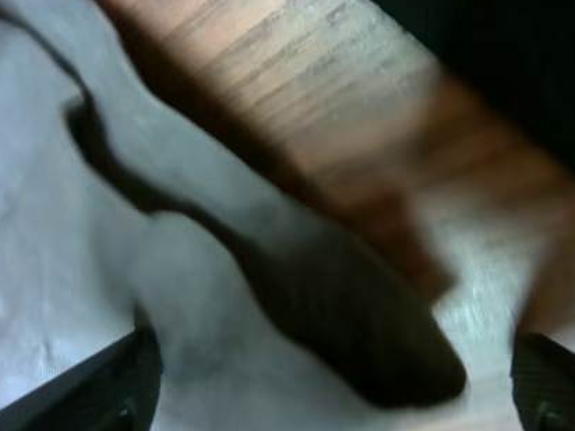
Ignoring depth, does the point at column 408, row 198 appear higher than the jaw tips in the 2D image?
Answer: Yes.
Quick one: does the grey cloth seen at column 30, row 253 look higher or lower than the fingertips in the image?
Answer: The grey cloth seen at column 30, row 253 is higher in the image.
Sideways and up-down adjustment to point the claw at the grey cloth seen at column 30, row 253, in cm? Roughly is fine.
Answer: Left by 8 centimetres, then up by 1 centimetre.
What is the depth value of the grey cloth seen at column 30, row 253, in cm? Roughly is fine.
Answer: 11 centimetres.
